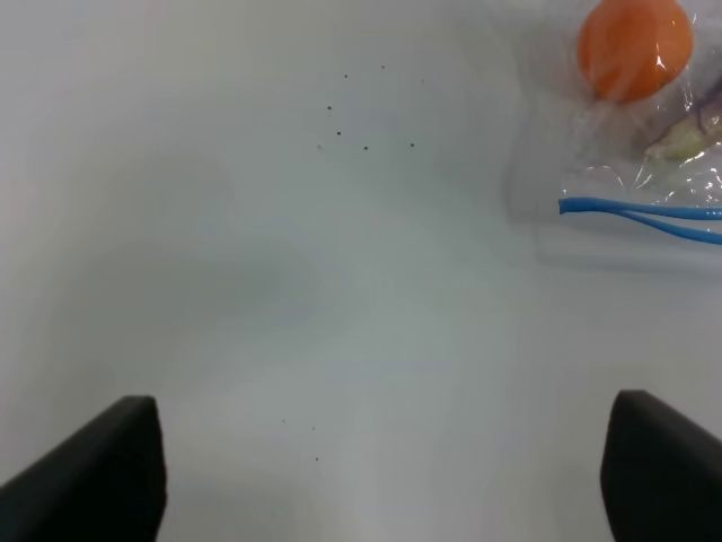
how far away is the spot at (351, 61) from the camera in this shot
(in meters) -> 0.554
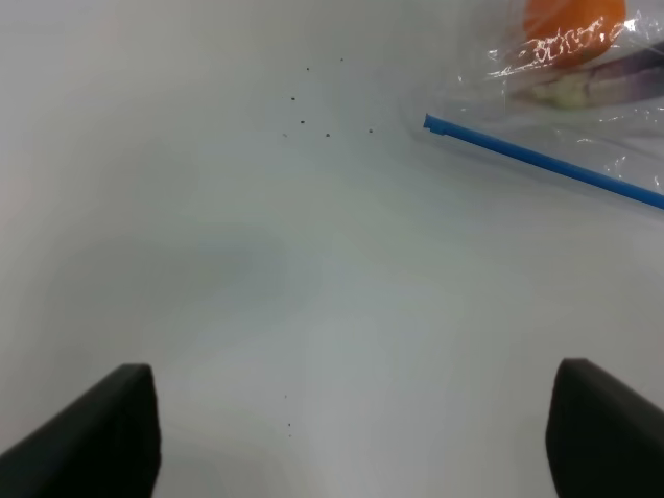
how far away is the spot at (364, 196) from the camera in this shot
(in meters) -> 0.468
